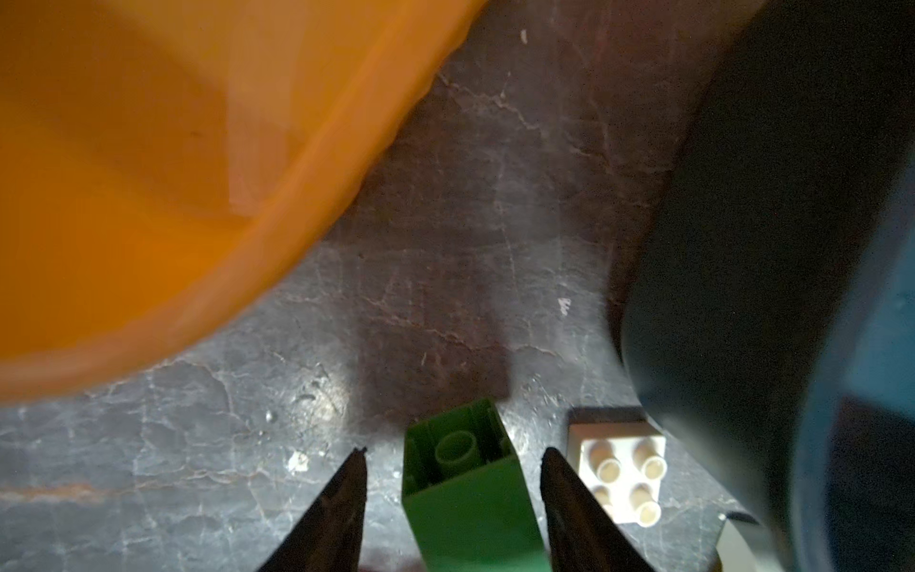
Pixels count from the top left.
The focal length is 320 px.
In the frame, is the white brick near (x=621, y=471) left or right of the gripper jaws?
Right.
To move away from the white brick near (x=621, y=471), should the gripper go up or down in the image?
Up.
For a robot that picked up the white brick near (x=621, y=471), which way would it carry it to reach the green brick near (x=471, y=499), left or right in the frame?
Left.
